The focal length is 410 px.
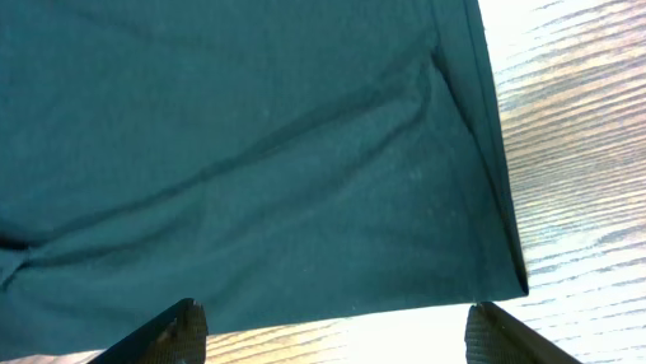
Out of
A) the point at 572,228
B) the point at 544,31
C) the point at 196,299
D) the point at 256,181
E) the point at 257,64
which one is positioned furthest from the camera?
the point at 196,299

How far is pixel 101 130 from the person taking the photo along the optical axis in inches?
13.28

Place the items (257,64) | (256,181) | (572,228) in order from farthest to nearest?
1. (256,181)
2. (257,64)
3. (572,228)

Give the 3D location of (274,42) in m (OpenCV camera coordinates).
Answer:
(-0.032, -0.091, 0.267)

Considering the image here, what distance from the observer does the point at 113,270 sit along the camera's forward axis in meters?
0.371

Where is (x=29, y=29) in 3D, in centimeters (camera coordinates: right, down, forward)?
(-23.5, -12.2, 33.1)

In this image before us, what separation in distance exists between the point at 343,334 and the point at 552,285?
151 millimetres

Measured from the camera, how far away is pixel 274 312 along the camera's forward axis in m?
0.332

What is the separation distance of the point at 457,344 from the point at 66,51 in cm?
36.8

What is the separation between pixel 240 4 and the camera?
267 millimetres

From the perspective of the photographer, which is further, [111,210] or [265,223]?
[111,210]

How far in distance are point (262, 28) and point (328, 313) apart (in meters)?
0.210

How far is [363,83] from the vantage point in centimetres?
25.5

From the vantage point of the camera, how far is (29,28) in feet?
1.086

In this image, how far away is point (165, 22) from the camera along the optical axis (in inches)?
11.37

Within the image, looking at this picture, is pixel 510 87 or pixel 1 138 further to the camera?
pixel 1 138

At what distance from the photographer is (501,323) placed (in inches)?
3.04

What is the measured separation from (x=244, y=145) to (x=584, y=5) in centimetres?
22.1

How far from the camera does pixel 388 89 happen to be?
0.823 ft

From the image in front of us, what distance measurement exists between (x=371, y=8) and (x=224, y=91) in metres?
0.116

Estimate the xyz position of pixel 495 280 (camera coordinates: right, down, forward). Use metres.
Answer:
(0.111, 0.063, 0.263)

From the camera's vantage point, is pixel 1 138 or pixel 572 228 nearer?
pixel 572 228
